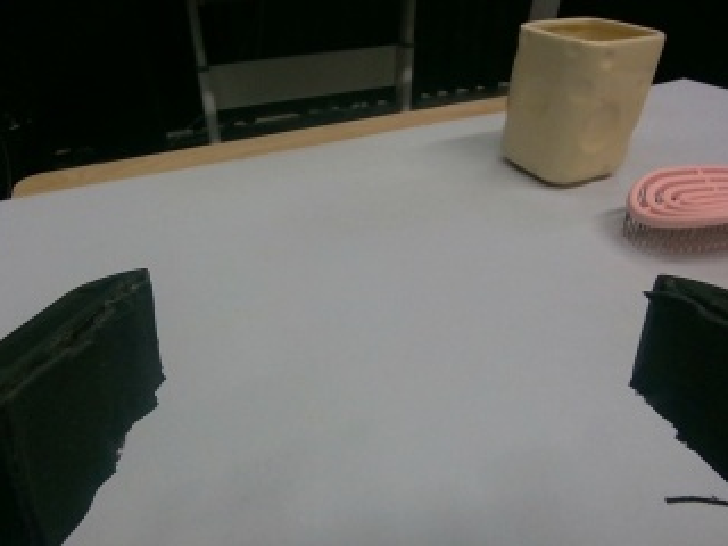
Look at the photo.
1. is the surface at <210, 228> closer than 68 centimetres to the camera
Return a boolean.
true
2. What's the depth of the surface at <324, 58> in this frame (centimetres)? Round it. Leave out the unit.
177
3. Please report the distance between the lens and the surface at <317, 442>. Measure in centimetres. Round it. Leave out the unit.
21
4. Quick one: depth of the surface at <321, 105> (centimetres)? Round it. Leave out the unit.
190
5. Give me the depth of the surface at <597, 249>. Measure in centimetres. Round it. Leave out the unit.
33
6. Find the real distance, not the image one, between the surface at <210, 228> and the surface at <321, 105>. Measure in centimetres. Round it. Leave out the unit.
167
